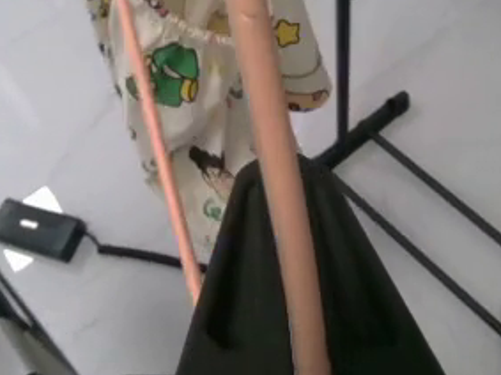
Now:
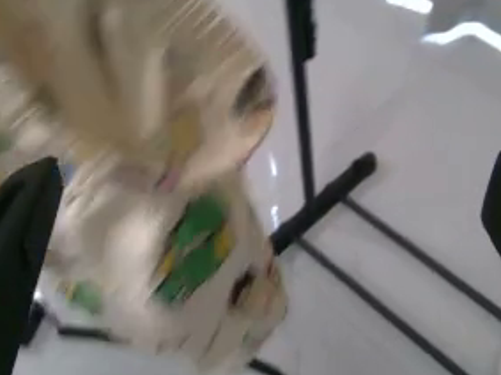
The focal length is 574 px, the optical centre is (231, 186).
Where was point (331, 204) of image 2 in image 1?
[362, 140]
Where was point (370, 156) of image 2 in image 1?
[404, 95]
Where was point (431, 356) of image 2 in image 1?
[449, 288]
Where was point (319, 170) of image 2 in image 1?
[354, 108]
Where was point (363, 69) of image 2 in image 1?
[408, 4]
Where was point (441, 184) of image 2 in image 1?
[476, 126]
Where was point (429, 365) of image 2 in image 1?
[447, 296]
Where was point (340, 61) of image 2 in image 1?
out of view
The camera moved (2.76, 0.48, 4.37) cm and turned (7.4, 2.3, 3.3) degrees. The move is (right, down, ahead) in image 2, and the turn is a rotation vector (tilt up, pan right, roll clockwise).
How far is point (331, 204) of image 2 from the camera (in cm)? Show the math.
In image 1: (362, 140)
Lens distortion: small
With the camera's turn undone = (362, 140) rotated by (-7.4, -2.3, -3.3) degrees = (337, 208)
Shift in x = 337 − 331 = 6 px, too small to triangulate
Depth ≈ 125.5 cm
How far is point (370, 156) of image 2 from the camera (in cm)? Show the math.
In image 1: (404, 95)
Lens distortion: small
With the camera's turn undone = (404, 95) rotated by (-7.4, -2.3, -3.3) degrees = (374, 162)
Shift in y = 162 − 156 = 6 px, too small to triangulate
Depth ≈ 128.8 cm
